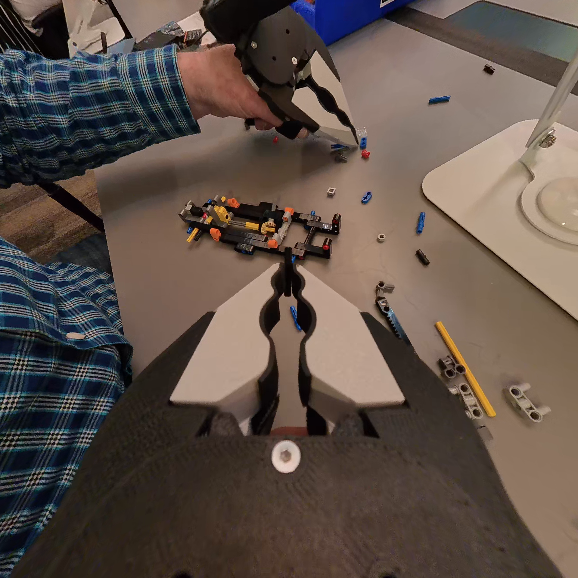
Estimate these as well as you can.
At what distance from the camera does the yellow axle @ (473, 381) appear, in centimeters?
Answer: 17.9
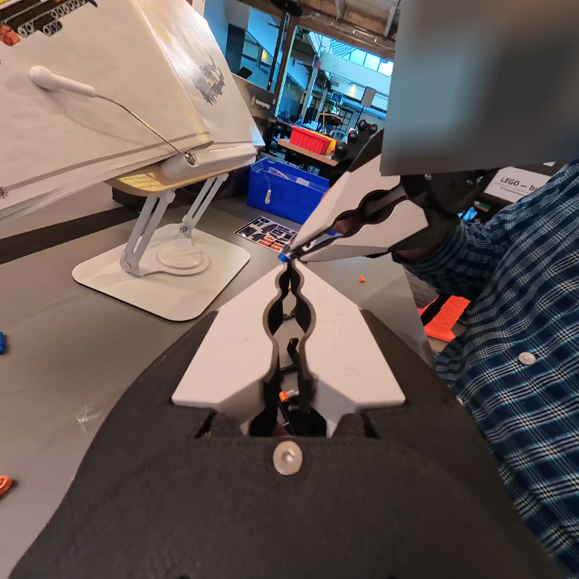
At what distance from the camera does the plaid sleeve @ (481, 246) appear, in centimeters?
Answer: 30.2
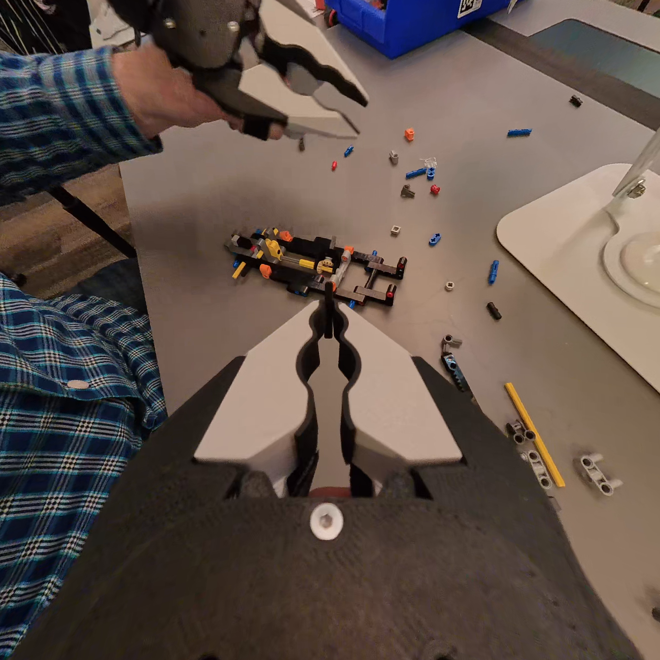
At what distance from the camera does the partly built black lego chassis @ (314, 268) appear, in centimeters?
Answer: 28.3
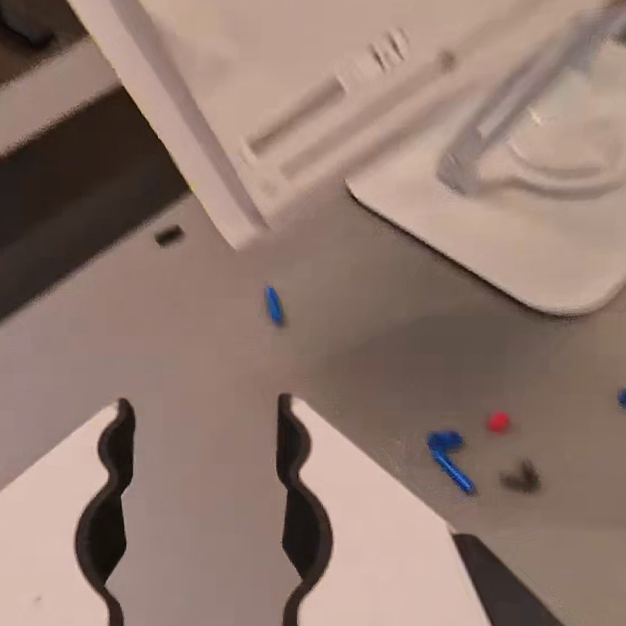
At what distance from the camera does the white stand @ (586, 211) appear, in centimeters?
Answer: 41.4
